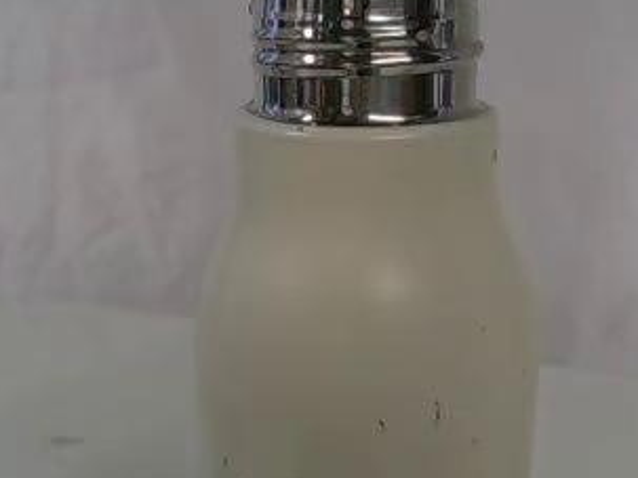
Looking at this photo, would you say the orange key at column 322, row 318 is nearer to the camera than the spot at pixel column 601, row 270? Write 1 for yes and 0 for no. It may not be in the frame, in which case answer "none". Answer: none
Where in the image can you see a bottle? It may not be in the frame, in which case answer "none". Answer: column 367, row 415
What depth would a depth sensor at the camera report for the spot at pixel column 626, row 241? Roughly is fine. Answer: 526 millimetres.
